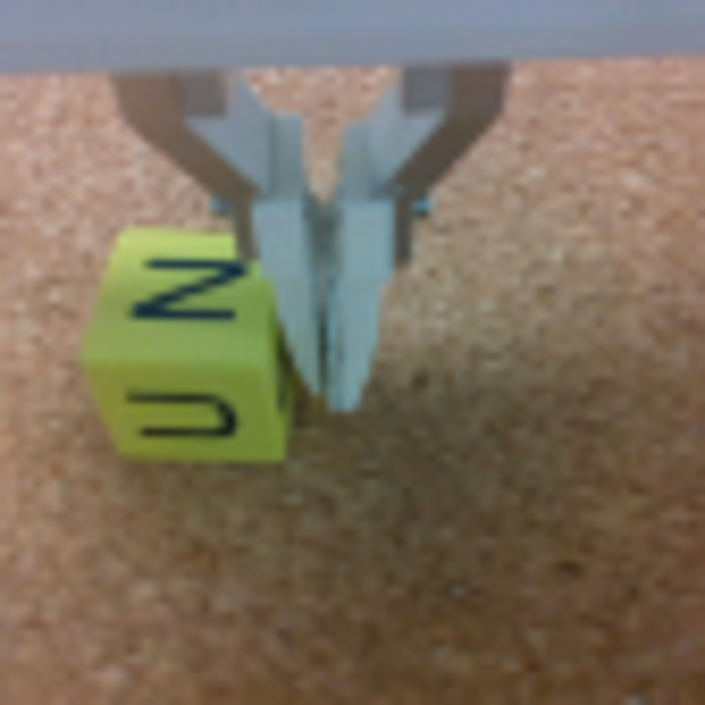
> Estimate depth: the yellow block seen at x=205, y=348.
Somewhere near 17.0cm.
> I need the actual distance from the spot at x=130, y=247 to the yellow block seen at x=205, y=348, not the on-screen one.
Somewhere around 3.0cm.
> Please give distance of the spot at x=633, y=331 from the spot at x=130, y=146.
About 14.2cm apart.
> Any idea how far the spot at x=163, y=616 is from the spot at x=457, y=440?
Looks like 6.9cm.
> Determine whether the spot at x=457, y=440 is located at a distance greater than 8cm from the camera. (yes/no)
yes
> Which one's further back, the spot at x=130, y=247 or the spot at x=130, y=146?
That's the spot at x=130, y=146.
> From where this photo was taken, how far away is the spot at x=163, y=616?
The spot at x=163, y=616 sits about 16.4cm away.
